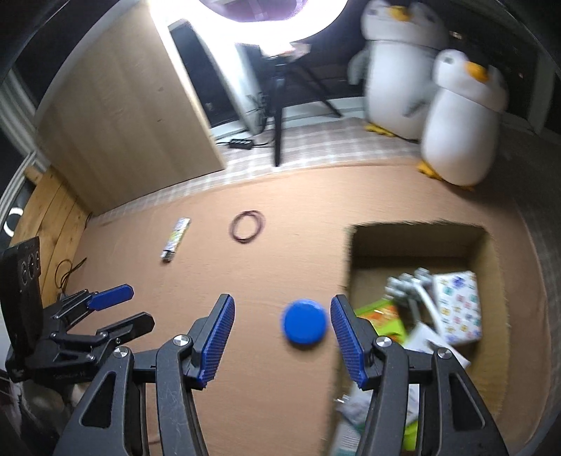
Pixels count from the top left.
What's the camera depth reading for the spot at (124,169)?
About 15.9 in
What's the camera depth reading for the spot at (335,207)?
About 11.4 in
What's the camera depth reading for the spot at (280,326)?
About 9.3 in
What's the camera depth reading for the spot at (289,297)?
About 9.9 in
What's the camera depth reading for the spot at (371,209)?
About 10.7 in
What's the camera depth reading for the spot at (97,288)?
About 14.7 in
